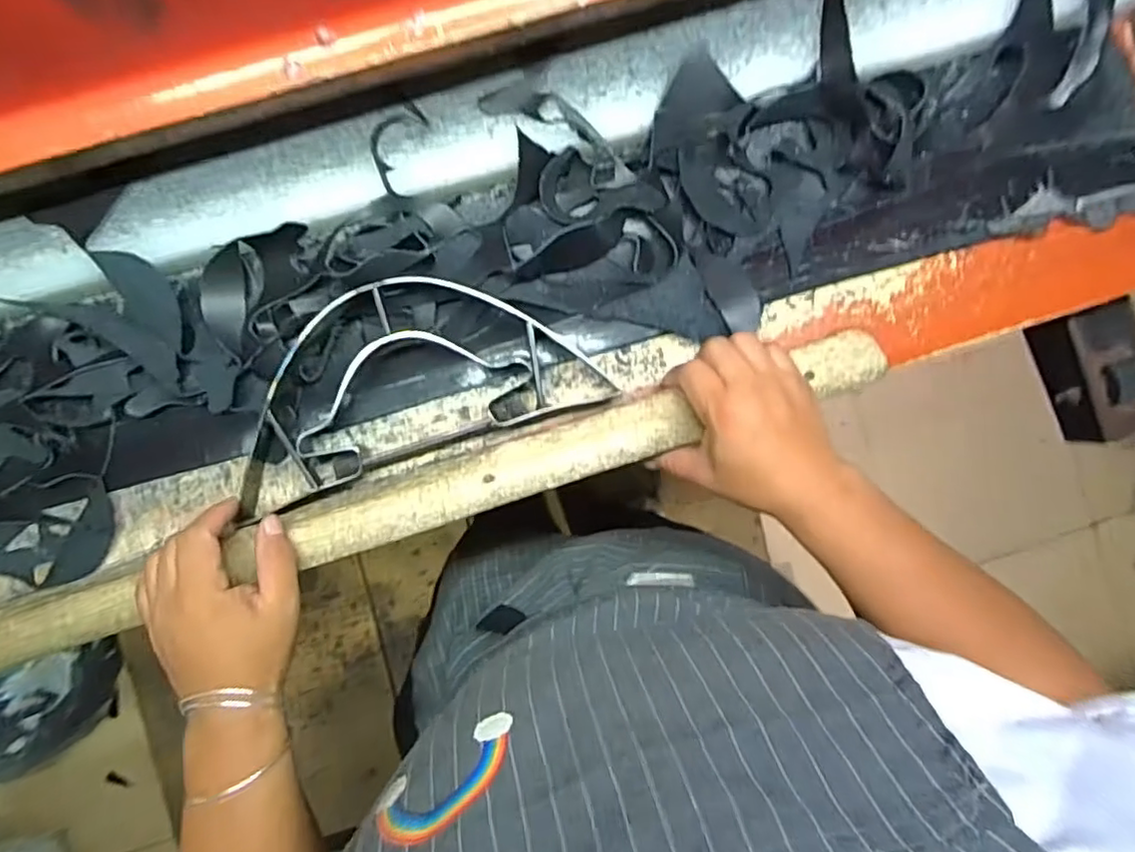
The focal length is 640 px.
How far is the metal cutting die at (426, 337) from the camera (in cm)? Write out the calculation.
Opposite edges: (237, 520), (621, 388)
Real size ~ 28.4 cm
Apparent size = sqrt((621 - 237)**2 + (520 - 388)**2) = 406 px
Distance from the camera = focal length * real size / apparent size = 640 * 28.4 / 406 = 44.8 cm
